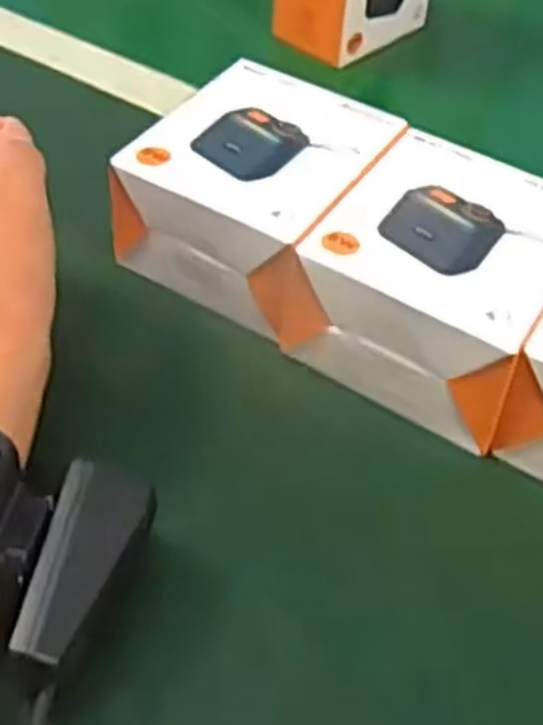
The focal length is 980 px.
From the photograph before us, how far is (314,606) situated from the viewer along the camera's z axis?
367mm

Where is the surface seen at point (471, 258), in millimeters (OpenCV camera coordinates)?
(82, -43, 403)

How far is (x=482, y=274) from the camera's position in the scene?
15.63 inches

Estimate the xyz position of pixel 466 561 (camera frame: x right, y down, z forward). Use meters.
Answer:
(0.072, 0.072, 0.384)

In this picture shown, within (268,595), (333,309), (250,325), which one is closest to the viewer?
(268,595)

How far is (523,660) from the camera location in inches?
13.84

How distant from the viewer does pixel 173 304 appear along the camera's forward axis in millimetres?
454

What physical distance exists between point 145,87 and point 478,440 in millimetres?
324

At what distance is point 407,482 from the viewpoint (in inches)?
15.96

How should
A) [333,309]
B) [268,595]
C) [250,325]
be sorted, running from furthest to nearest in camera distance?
[250,325] > [333,309] > [268,595]

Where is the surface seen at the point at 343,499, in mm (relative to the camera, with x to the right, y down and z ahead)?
(28, 52, 399)

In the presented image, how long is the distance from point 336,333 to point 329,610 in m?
0.110

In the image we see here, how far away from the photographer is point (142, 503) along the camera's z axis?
0.351 metres

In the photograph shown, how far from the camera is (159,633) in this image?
35.1 cm

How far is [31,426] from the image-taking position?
1.190 ft

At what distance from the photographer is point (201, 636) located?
0.353 meters

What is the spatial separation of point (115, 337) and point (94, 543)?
0.117 meters

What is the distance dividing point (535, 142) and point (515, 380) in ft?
1.131

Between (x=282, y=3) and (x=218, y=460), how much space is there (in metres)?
0.371

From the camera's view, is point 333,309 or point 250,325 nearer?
point 333,309

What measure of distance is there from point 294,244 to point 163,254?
0.258 ft

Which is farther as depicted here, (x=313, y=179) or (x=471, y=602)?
(x=313, y=179)
